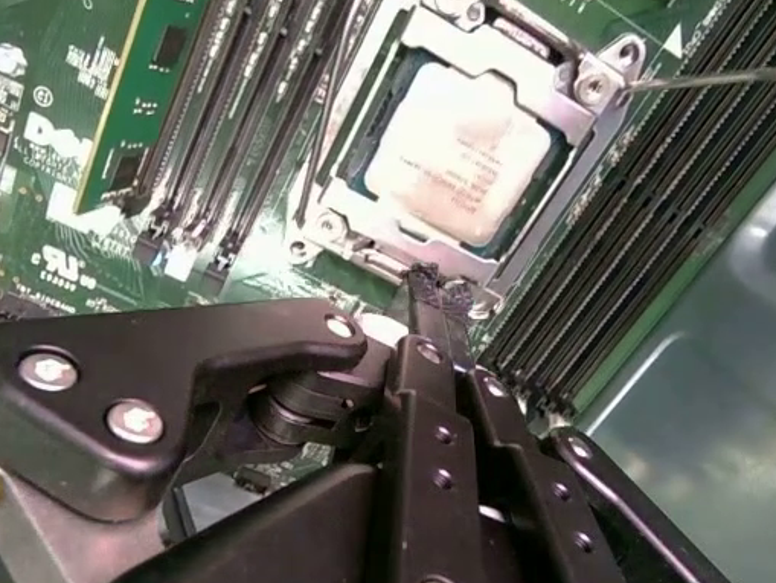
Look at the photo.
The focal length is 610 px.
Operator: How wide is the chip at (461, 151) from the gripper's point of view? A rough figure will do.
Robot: Approx. 44 millimetres.
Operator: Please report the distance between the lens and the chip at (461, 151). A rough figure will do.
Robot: Approx. 170 millimetres.
